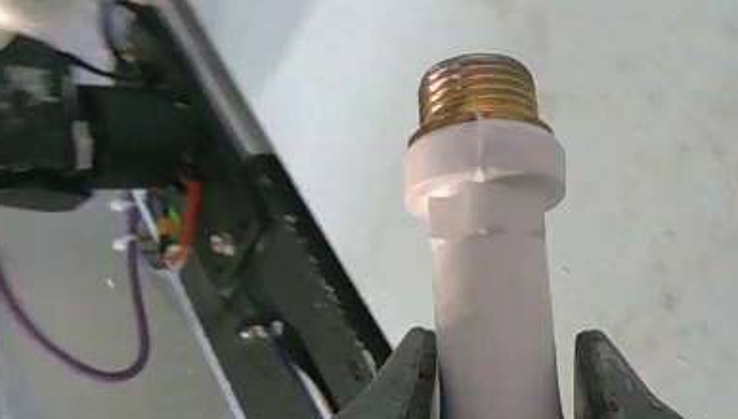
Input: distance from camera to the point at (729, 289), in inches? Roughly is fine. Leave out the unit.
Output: 11
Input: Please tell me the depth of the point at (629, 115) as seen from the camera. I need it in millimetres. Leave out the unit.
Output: 310
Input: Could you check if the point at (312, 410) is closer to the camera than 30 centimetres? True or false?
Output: false
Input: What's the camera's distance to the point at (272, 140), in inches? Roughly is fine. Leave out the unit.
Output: 20
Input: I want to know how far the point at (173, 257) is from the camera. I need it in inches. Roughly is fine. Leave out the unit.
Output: 22
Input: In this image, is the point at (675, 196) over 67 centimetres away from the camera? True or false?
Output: false
